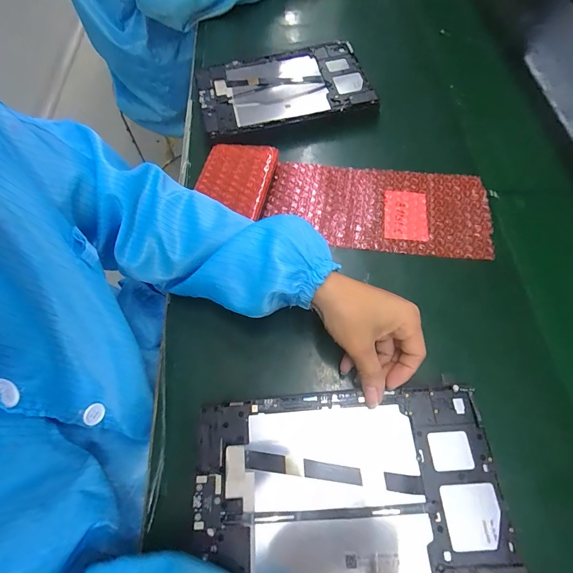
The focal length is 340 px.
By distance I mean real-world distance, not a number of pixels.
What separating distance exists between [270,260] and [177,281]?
11.0cm

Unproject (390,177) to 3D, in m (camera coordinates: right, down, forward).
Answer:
(0.130, -0.137, 0.423)

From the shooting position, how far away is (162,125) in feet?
3.032

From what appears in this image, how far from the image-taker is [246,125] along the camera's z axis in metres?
0.451

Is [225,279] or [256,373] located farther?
[256,373]

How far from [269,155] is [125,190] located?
192 millimetres

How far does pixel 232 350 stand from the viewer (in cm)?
35.1

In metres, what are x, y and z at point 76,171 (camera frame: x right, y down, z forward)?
(-0.170, -0.093, 0.272)

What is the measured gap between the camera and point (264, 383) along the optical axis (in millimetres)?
336

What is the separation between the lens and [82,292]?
0.256 metres

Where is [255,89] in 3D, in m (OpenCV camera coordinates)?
(-0.044, -0.278, 0.477)

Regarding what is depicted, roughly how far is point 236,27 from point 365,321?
59.9 centimetres

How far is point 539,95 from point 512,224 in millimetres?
232

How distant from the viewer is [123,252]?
0.318m

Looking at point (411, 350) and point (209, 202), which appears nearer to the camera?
point (411, 350)

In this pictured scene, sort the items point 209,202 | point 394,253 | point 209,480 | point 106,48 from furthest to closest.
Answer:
1. point 106,48
2. point 394,253
3. point 209,202
4. point 209,480

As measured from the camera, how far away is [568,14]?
0.637m

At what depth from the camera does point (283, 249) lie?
0.932ft

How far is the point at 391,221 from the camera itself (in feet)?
1.294

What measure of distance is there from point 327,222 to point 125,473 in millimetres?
344

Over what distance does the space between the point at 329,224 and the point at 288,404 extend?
0.694 ft

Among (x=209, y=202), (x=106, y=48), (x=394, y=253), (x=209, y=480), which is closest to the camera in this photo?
(x=209, y=480)
